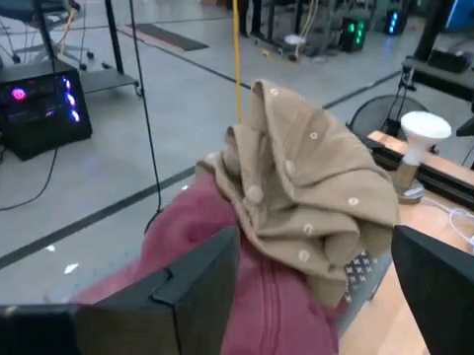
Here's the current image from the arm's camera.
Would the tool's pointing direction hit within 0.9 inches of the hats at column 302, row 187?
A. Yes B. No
B. No
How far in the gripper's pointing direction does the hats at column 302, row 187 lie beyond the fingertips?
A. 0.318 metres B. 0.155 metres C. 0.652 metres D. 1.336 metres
B. 0.155 metres
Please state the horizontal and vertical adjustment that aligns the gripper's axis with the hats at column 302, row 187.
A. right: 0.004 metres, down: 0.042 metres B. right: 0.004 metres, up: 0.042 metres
A. right: 0.004 metres, down: 0.042 metres
